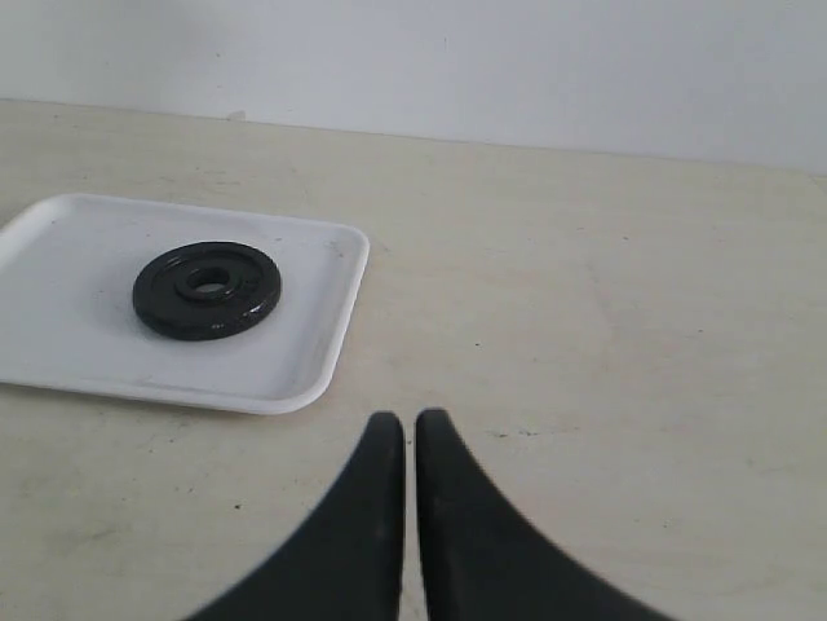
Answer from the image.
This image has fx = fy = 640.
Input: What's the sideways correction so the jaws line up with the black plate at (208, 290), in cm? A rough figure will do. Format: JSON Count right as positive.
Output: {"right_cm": -13}
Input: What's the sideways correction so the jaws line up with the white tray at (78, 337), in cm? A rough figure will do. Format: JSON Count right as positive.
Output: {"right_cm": -20}
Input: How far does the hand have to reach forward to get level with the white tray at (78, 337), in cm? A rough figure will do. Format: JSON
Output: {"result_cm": 25}
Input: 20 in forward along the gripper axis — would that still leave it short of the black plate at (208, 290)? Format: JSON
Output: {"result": false}
